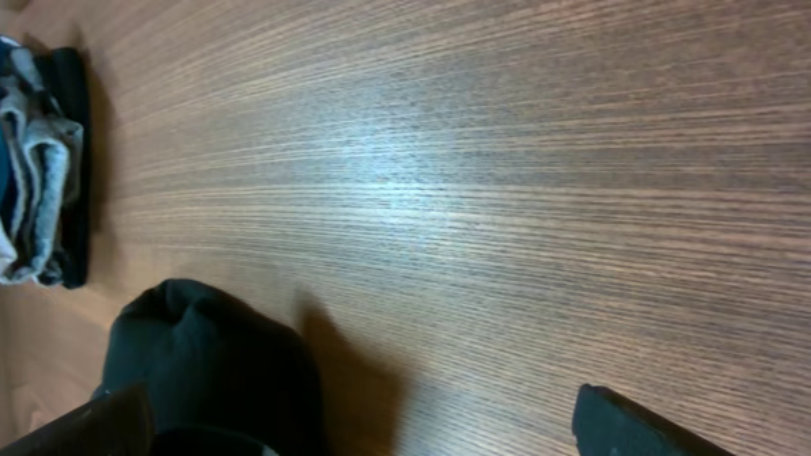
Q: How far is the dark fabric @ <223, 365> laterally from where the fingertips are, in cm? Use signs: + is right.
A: -7.6
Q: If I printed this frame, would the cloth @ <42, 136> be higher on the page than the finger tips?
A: Yes
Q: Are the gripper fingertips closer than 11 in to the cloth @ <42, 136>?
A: No
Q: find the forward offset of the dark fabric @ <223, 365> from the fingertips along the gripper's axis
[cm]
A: 10.4
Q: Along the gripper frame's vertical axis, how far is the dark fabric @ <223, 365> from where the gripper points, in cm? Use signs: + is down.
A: 7.8
